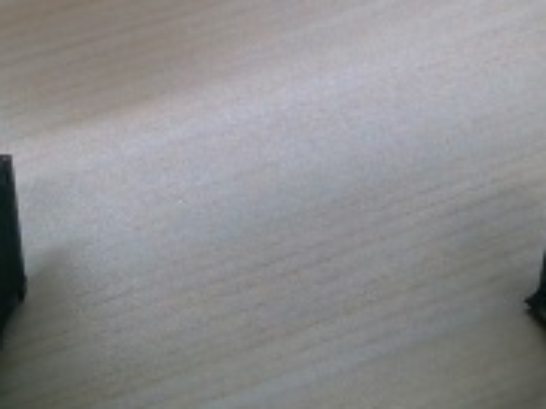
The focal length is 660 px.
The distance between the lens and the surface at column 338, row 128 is 0.12 m.
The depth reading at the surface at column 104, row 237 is 0.11 m.
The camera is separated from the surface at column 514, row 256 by 0.11 m.
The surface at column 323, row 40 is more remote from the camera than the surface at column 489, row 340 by 0.02 m.
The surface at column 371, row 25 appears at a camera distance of 0.13 m.
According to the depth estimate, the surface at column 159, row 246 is 0.11 m from the camera.
